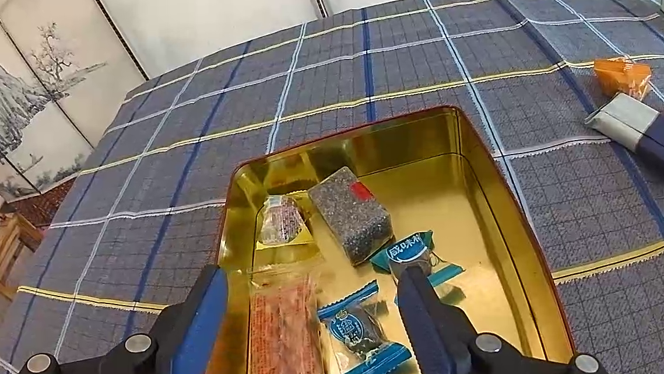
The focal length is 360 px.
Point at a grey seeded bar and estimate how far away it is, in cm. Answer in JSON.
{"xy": [352, 213], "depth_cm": 22.4}
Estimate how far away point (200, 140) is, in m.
0.407
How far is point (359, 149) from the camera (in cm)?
25.8
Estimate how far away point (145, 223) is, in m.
0.338
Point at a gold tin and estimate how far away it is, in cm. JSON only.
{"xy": [507, 205], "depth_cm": 17.7}
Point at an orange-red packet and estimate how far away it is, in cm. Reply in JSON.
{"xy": [285, 339], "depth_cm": 18.8}
